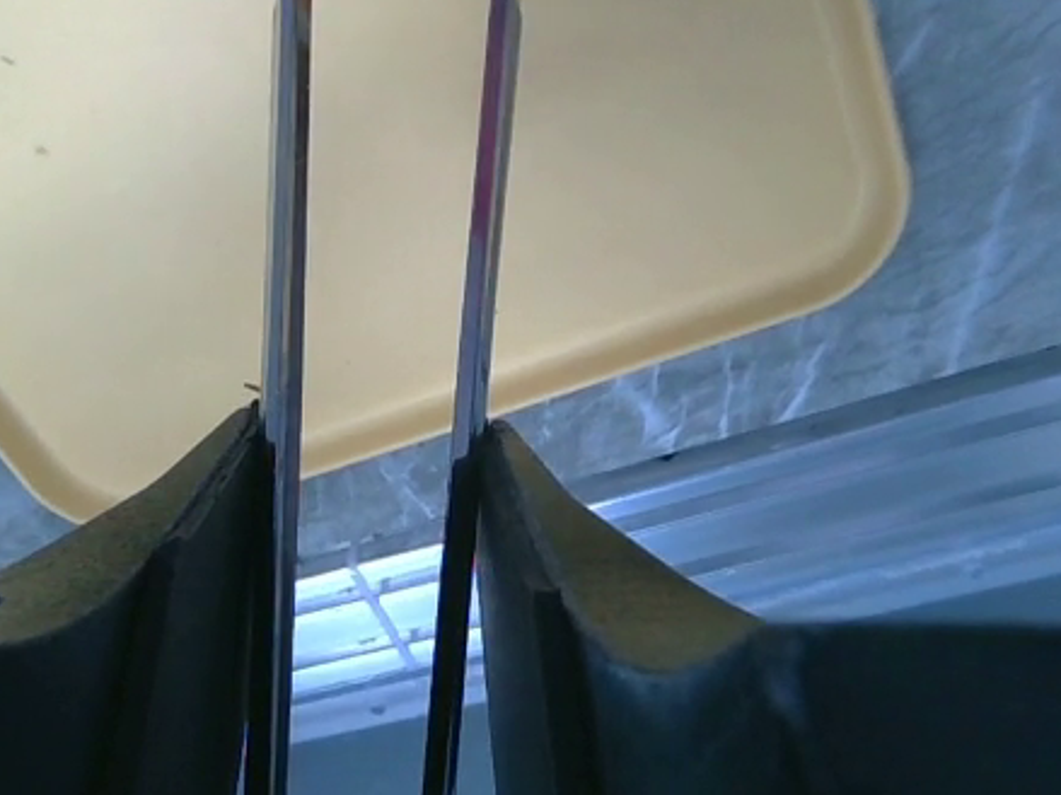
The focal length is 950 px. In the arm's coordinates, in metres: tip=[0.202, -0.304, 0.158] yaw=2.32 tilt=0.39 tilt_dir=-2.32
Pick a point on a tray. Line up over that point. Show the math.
Tray: pixel (8, 100)
Where the gripper would land: (415, 146)
Error right in the image ≈ -0.121 m
Error up in the image ≈ 0.012 m
Image right, in the arm's axes = (cos(yaw), sin(yaw)) = (cos(2.32), sin(2.32)) = (-0.681, 0.732)
Image up, in the arm's axes = (-sin(yaw), cos(yaw)) = (-0.732, -0.681)
Move = error right × image right + error up × image up = -0.121 × (-0.681, 0.732) + 0.012 × (-0.732, -0.681) = (0.074, -0.097) m
Goal = tip + move = (0.202, -0.304) + (0.074, -0.097) = (0.276, -0.401) m
Length of the move = √(0.074² + (-0.097)²) = 0.122 m
Lined up to begin with (within 0.02 m)? 0.122 ≥ 0.02, so no
